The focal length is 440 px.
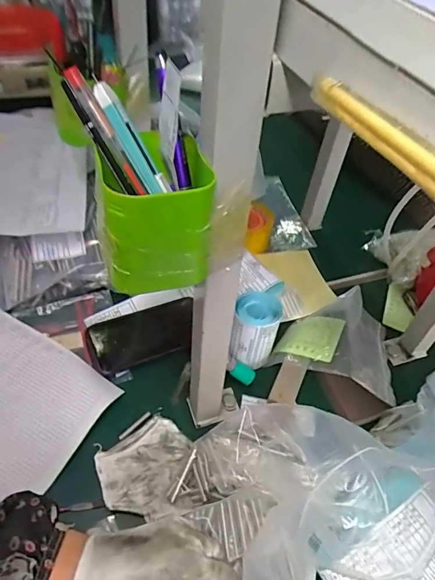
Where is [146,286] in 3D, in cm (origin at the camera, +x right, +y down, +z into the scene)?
(-4.9, -0.2, 30.0)

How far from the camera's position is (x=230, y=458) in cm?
46.9

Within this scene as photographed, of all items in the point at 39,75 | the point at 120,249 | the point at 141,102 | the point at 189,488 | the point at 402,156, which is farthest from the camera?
the point at 39,75

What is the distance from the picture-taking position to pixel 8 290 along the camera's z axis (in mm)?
615

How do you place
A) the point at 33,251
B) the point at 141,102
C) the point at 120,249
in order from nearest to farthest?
the point at 120,249 < the point at 141,102 < the point at 33,251

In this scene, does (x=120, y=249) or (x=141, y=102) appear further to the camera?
(x=141, y=102)

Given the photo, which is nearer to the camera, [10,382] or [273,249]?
[10,382]

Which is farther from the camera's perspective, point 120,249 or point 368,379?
point 368,379

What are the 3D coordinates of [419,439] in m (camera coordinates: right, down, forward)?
(0.214, 0.158, 0.463)

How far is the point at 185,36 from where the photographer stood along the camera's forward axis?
60.32 inches

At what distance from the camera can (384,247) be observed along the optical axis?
2.430 ft

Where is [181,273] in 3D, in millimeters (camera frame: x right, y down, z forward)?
(-24, -11, 299)

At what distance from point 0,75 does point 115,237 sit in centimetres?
115.9

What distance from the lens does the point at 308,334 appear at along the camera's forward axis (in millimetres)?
599

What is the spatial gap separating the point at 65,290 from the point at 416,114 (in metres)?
0.594

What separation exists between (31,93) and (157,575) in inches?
45.77

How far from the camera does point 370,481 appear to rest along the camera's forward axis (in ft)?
1.388

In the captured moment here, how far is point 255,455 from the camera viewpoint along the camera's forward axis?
1.446 feet

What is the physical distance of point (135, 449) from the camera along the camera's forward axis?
51.5 centimetres

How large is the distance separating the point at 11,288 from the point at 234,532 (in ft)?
1.433

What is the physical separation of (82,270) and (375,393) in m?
0.425

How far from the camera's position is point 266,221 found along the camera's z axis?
29.90 inches

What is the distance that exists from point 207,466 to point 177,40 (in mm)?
1617
